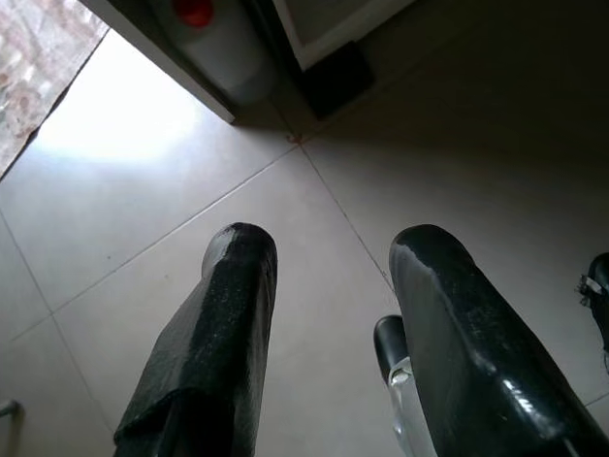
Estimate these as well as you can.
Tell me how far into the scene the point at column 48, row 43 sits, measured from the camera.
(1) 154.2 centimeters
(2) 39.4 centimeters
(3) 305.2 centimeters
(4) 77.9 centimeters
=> (4)
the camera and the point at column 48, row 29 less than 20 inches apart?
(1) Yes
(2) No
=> (2)
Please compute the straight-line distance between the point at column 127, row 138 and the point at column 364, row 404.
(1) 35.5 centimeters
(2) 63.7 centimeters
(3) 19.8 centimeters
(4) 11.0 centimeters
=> (2)
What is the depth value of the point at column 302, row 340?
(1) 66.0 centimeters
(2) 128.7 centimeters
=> (1)
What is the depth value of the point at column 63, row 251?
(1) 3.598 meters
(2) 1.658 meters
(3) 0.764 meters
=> (3)
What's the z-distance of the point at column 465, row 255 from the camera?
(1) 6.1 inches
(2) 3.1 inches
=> (2)
